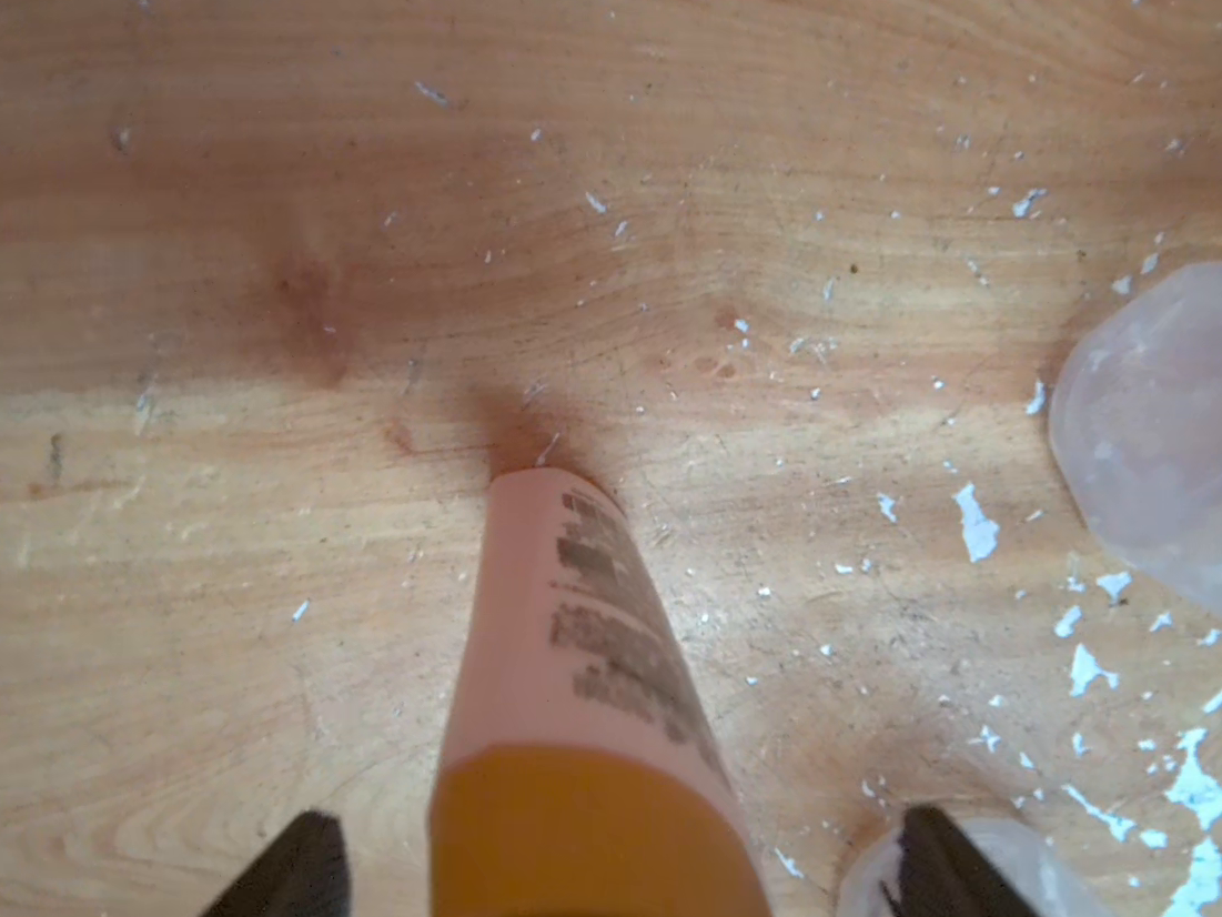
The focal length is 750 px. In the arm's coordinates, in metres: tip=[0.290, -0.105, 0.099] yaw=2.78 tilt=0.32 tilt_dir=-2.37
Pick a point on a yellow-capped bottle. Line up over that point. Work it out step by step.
Yellow-capped bottle: pixel (581, 657)
Going straight down, the gripper lands at: (570, 579)
Offset right in the picture ≈ -0.005 m
Offset up in the picture ≈ 0.025 m (measured in the arm's xy plane; from this camera angle, the point appears below the landing spot)
Picture right, in the arm's axes = (cos(yaw), sin(yaw)) = (cos(2.78), sin(2.78)) = (-0.935, 0.354)
Picture up, in the arm's axes = (-sin(yaw), cos(yaw)) = (-0.354, -0.935)
Move = offset right × picture right + offset up × picture up = -0.005 × (-0.935, 0.354) + 0.025 × (-0.354, -0.935) = (-0.004, -0.025) m
Goal = tip + move = (0.290, -0.105) + (-0.004, -0.025) = (0.286, -0.130) m
Length of the move = √((-0.004)² + (-0.025)²) = 0.025 m
Lined up before moving (within 0.02 m)? 0.025 ≥ 0.02, so no
